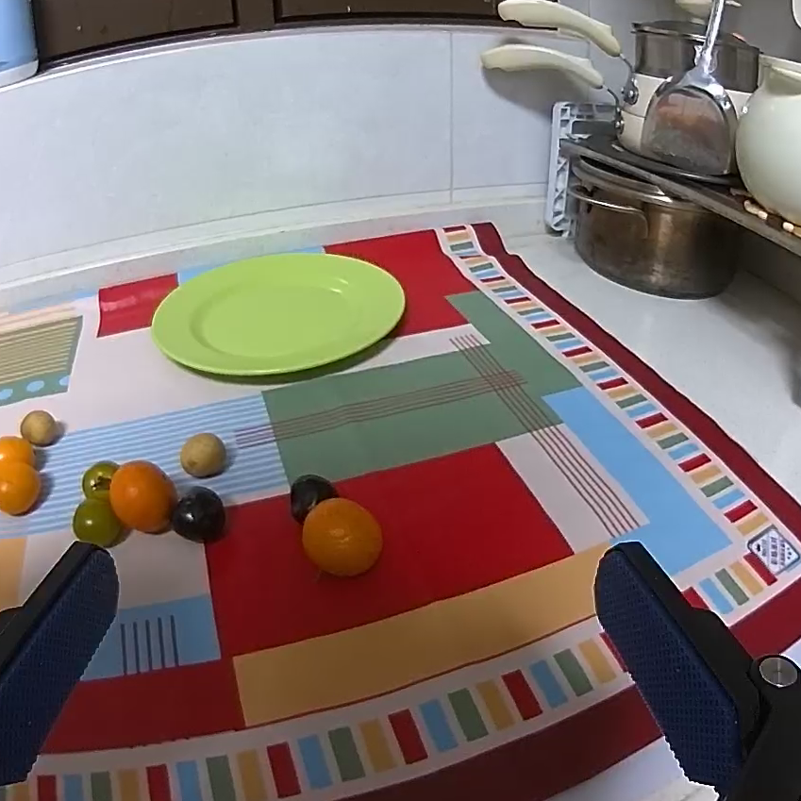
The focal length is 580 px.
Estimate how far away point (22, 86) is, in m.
0.44
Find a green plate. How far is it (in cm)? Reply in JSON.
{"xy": [303, 308], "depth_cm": 51.1}
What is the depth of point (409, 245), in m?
0.60
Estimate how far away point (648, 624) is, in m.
0.08
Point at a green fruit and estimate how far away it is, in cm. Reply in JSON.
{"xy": [93, 522], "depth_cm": 28.5}
